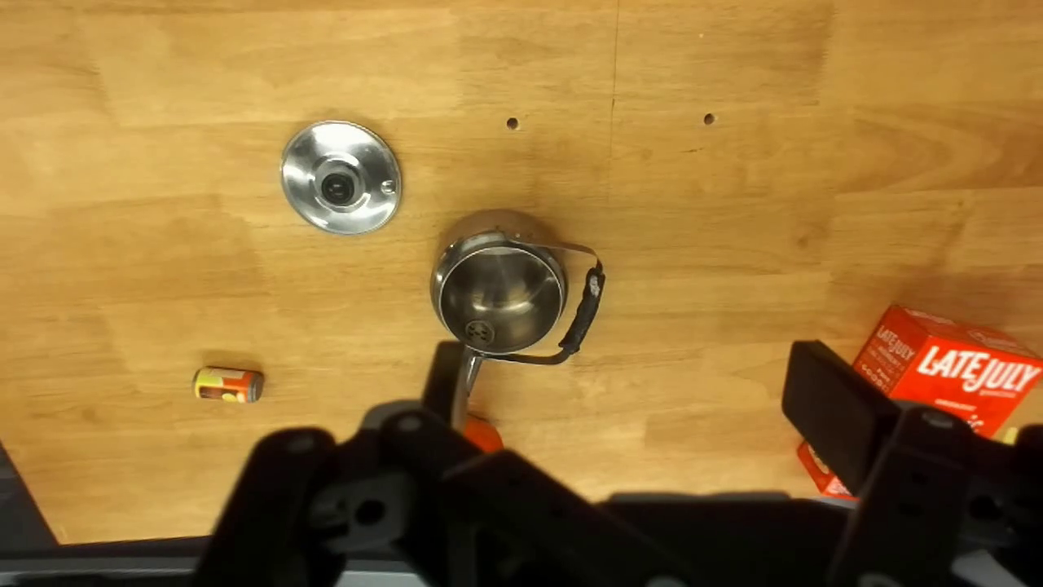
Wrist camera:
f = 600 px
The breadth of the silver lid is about 9.3 cm.
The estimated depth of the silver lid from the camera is 46.4 cm.
